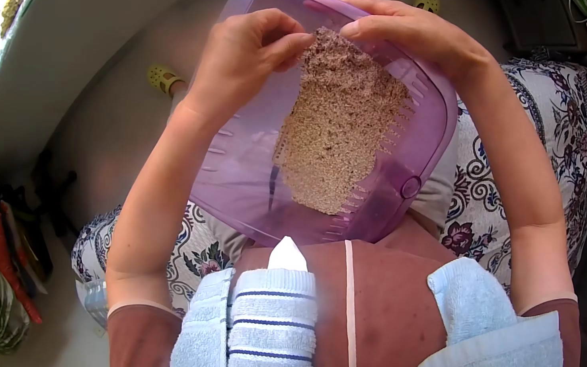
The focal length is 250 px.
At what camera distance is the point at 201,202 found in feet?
0.85

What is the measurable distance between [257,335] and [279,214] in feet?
0.74

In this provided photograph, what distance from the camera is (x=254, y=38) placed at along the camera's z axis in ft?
0.54

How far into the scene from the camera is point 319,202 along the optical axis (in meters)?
0.31

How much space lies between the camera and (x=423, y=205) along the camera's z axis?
345 mm

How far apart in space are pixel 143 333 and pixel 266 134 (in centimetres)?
24.3

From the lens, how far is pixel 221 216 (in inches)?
10.37

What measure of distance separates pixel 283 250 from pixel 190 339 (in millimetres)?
114

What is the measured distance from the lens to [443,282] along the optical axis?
0.491ft

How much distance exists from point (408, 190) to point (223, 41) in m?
0.23

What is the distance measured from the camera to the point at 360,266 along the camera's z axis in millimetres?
190

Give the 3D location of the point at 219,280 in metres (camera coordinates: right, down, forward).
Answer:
(-0.068, 0.087, 0.203)

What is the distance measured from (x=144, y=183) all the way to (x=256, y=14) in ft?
0.55

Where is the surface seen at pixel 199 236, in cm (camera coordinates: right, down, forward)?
(-21.5, 11.9, 52.3)

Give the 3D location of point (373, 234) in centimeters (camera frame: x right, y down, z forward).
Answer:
(8.7, 5.5, 25.3)

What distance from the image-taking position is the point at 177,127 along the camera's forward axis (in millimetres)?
175

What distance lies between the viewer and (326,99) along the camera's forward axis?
9.92 inches
